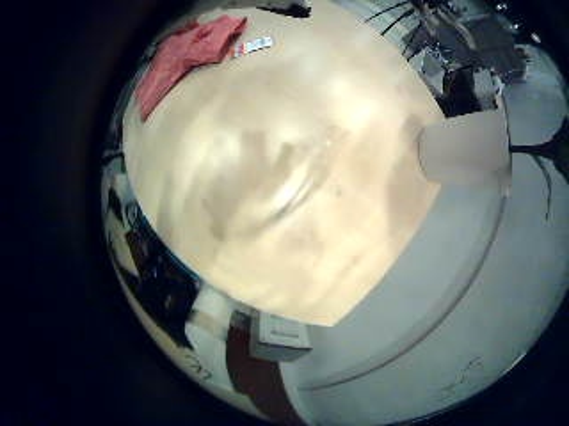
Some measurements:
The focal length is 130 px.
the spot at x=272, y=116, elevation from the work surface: 0 cm
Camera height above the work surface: 23 cm
